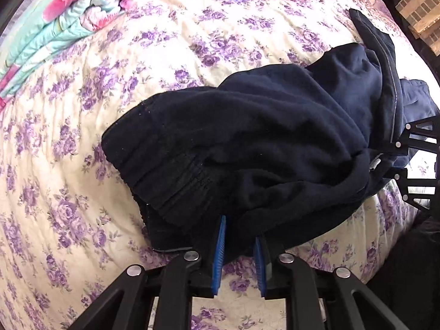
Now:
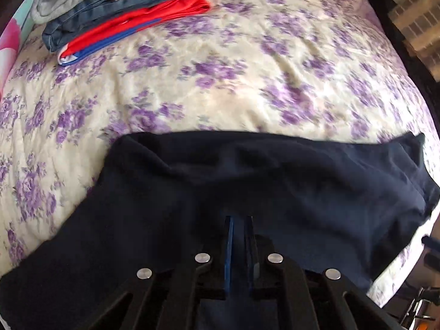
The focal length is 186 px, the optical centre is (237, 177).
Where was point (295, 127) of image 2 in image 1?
hidden
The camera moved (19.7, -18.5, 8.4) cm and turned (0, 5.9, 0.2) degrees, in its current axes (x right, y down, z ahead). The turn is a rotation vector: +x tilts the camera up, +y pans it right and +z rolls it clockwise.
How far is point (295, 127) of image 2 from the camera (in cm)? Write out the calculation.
In image 1: hidden, so can't triangulate
Estimated depth ≈ 20.0 cm
